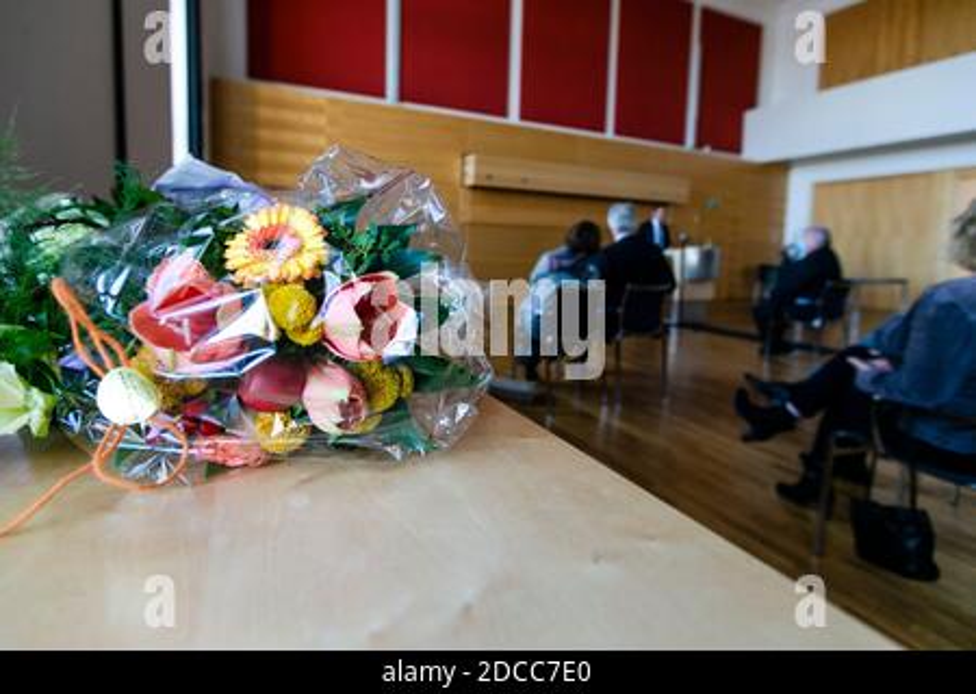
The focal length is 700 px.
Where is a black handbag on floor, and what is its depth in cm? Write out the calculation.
Position in the image: (894, 538)
Edge pixels: (851, 506), (938, 571)
Span in pixels = √((938 − 851)² + (571 − 506)²) = 109 px
Actual span ≈ 34.8 cm
Distance = focal length × actual span / span in pixels = 700 × 34.8 / 109 = 223.5 cm
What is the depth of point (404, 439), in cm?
121.6
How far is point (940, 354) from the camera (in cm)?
201.5
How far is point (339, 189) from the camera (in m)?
1.259
